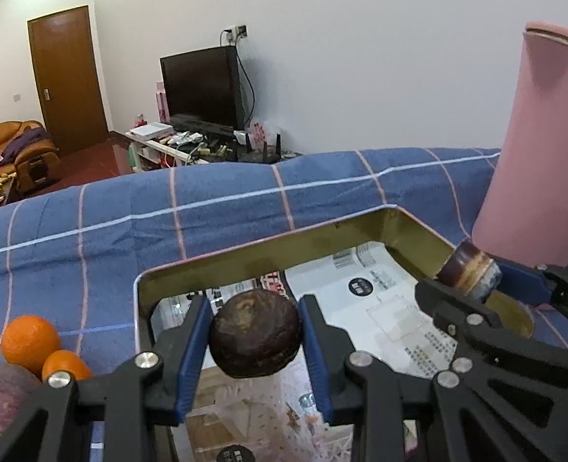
[INFO] sensor-to-television located at <201, 88> distance: 1.49 metres
[INFO] spatial distance the surface at <345, 296> to the television located at <201, 88>: 1.61 metres
[INFO] Euclidean the surface at <38, 353>–the surface at <78, 139>: 4.31 metres
[INFO] the surface at <447, 279> camera distance: 0.13 metres
[INFO] camera depth of the surface at <118, 122>: 3.29 metres
[INFO] lens-to-surface at <345, 296> distance: 0.21 metres
[INFO] the surface at <206, 151> range from camera: 1.39 metres
[INFO] the surface at <447, 279> to the surface at <206, 151> straight line: 1.40 metres
